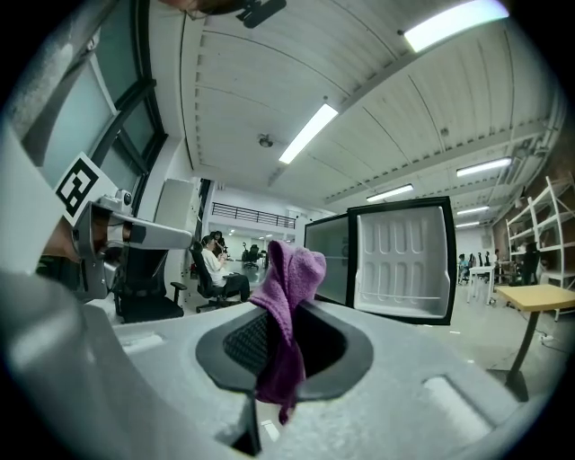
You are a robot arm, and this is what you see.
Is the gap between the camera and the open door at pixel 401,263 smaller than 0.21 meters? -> No.
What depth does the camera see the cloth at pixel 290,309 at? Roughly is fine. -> Roughly 0.1 meters from the viewpoint.
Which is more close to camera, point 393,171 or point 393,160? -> point 393,160
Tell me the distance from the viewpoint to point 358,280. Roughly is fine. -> It's roughly 0.5 meters from the lens.
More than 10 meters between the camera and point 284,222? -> No.
